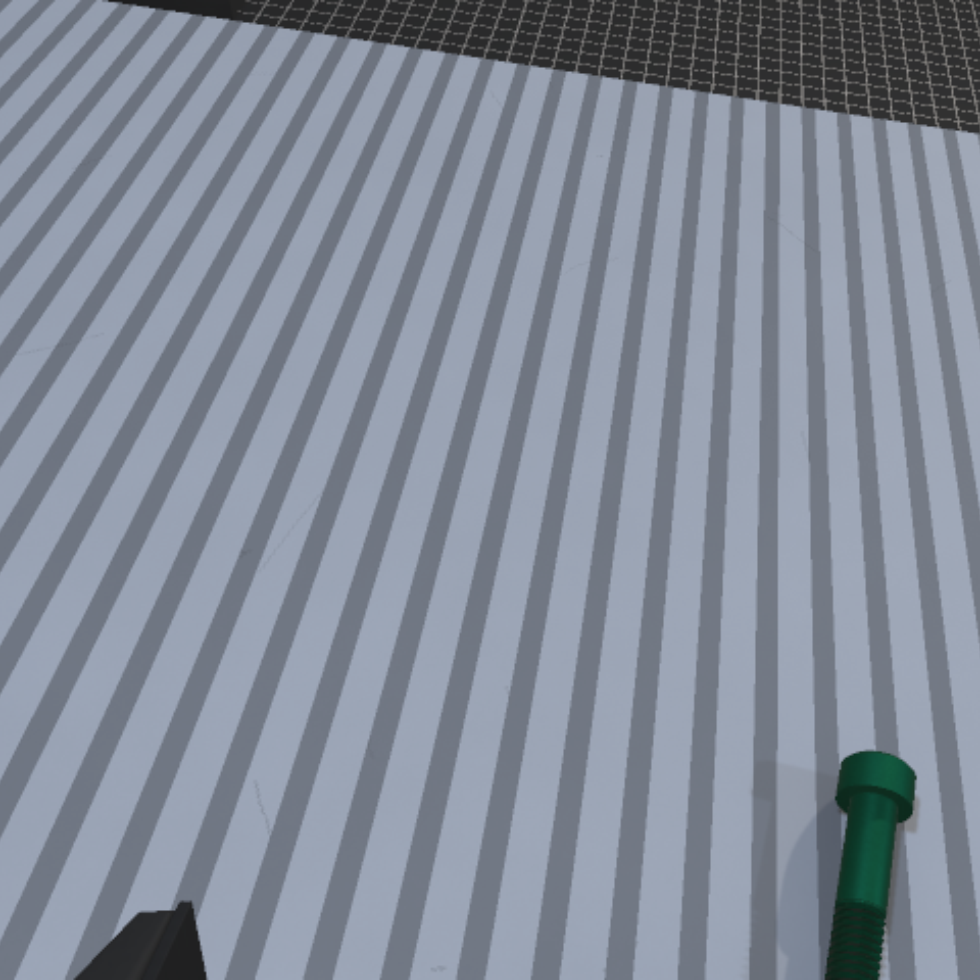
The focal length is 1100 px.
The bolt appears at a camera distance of 0.211 m.
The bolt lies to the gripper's right.
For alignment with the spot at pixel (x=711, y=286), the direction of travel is right.
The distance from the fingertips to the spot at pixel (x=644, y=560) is 0.169 m.
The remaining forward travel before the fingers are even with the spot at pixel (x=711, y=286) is 0.261 m.
